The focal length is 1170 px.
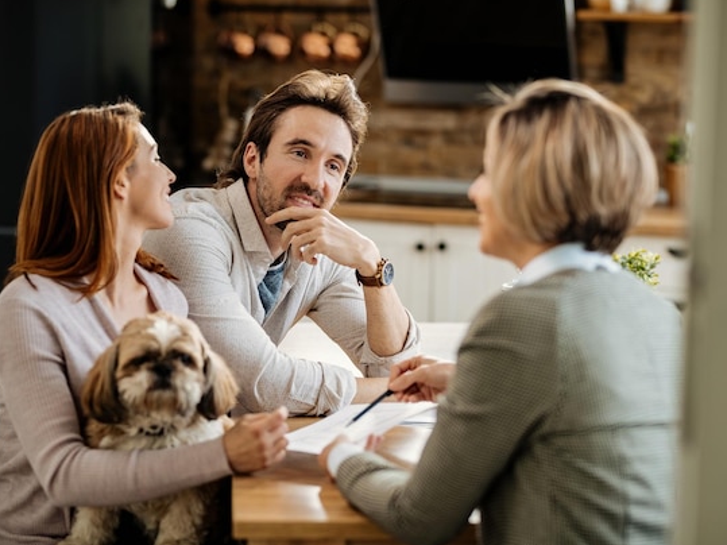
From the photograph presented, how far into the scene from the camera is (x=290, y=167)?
2.35 m

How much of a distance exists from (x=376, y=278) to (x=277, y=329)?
28cm

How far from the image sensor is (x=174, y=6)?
490cm

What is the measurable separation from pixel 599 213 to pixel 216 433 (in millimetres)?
637

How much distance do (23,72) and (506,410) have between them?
10.6 ft

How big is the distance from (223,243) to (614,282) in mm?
959

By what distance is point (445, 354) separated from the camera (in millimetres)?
2533

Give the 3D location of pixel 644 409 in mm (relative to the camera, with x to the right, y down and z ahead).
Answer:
(337, 164, 1398)

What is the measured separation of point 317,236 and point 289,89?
0.39 meters

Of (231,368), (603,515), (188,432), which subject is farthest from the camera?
(231,368)

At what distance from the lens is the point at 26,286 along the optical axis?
1686 millimetres

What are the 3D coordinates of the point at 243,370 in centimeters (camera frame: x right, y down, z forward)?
(-21, 17, 200)

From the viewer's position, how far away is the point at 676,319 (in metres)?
1.49

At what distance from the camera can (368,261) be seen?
7.33 ft

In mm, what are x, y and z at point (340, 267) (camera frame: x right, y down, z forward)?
(-49, -10, 2481)

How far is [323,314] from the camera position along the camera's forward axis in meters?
2.47

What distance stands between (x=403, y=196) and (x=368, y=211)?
0.42 meters

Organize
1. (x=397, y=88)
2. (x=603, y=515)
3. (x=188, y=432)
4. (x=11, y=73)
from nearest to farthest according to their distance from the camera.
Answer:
(x=603, y=515) → (x=188, y=432) → (x=11, y=73) → (x=397, y=88)

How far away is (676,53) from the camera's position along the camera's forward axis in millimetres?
4955

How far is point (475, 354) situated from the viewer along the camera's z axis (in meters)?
1.38

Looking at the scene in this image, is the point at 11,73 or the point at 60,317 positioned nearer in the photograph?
the point at 60,317

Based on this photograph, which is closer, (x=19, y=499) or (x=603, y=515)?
(x=603, y=515)
